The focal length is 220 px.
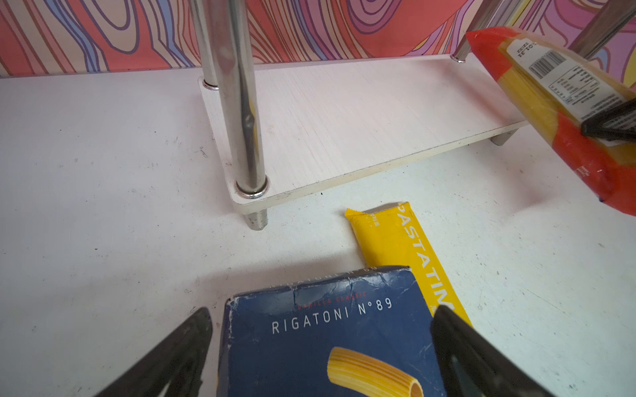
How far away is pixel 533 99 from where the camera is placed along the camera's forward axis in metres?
0.284

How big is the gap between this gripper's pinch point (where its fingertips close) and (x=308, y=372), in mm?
63

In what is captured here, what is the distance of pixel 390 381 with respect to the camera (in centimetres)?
13.8

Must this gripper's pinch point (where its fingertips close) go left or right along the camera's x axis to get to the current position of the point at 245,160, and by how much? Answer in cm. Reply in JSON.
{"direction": "left", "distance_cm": 5.6}

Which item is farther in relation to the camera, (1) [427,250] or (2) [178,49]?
(2) [178,49]

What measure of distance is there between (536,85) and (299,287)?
36.8 centimetres

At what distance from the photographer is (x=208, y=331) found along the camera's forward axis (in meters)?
0.095

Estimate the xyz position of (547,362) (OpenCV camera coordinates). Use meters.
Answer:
(0.224, 0.156, 0.220)

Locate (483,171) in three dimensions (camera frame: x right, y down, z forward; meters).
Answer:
(0.268, -0.034, 0.366)

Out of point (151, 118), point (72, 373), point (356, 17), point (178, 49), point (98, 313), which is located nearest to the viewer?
point (72, 373)

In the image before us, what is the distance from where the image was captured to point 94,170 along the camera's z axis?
26.1cm

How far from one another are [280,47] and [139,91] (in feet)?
0.907

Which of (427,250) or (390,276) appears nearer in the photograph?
(390,276)

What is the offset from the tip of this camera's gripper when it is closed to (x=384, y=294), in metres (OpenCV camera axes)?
(0.049, 0.020, 0.072)

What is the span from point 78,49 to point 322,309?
0.527m

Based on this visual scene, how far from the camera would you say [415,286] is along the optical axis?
6.80 inches

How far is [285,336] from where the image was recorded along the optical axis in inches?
5.55

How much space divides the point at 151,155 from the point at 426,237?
35.1 cm

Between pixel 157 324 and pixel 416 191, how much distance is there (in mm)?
324

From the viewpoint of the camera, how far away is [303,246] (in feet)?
0.813

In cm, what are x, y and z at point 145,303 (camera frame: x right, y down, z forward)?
(-15.4, 9.0, 19.6)

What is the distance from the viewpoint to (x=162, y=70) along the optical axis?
1.379 feet

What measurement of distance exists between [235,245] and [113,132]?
23.3cm

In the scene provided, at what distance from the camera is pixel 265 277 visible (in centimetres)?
22.4

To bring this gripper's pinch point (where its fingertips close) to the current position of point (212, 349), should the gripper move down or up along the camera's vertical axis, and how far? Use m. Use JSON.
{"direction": "down", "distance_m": 0.070}

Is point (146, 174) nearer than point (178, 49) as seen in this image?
Yes

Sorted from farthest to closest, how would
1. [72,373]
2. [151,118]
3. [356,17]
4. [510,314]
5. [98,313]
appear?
[356,17]
[151,118]
[510,314]
[98,313]
[72,373]
